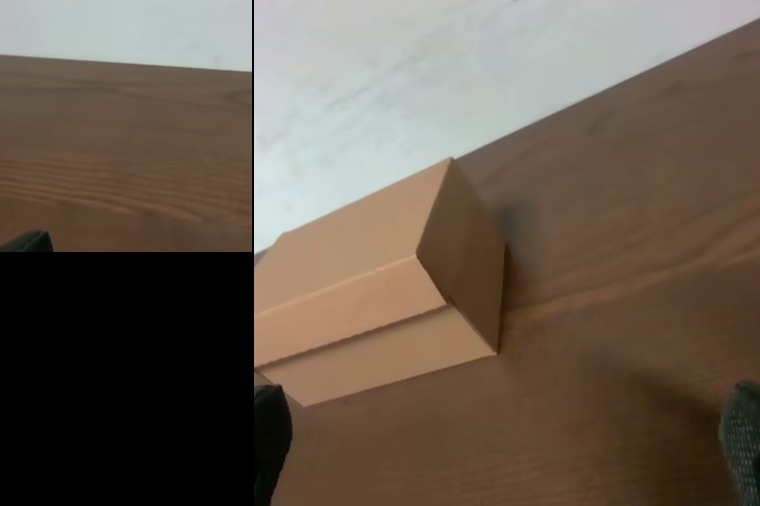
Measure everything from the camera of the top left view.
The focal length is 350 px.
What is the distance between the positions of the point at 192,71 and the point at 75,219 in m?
0.363

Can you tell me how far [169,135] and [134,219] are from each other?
145 mm

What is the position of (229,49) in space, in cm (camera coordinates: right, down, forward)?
(17.7, -13.3, 58.6)

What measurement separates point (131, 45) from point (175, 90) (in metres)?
0.141

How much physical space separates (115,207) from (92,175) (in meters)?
0.058

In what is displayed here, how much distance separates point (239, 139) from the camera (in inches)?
16.75

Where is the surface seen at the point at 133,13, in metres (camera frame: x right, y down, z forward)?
(0.014, -0.192, 0.614)

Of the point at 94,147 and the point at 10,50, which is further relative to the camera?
the point at 10,50

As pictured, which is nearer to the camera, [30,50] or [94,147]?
[94,147]

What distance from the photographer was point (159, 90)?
0.563m

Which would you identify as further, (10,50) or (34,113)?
(10,50)

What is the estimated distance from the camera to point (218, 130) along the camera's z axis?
1.469 ft

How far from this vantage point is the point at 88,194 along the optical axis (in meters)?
0.376

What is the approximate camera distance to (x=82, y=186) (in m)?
0.387

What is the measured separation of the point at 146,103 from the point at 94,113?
0.076m

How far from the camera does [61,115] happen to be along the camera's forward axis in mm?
523

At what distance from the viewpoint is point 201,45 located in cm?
60.2

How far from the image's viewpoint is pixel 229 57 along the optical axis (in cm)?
59.4

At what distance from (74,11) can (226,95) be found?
309 millimetres

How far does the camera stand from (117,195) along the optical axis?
1.209 feet

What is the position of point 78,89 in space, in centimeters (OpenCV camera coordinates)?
(-7.1, -5.8, 59.1)

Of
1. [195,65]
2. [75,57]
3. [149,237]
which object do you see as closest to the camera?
[149,237]

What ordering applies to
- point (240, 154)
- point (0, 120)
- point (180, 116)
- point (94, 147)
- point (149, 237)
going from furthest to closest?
point (0, 120) > point (180, 116) > point (94, 147) > point (240, 154) > point (149, 237)
